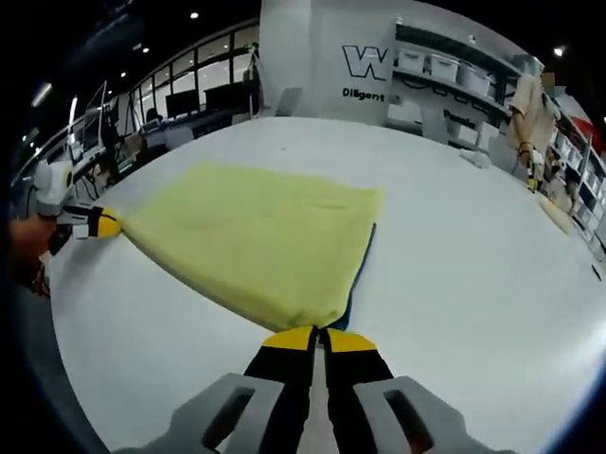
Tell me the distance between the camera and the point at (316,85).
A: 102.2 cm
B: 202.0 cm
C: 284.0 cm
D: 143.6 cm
B
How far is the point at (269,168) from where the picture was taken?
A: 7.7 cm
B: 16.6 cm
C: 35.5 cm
C
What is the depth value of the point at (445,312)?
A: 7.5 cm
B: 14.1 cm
B
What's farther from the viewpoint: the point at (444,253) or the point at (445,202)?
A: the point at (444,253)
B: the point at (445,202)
B
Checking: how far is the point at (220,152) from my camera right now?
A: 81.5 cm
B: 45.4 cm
B
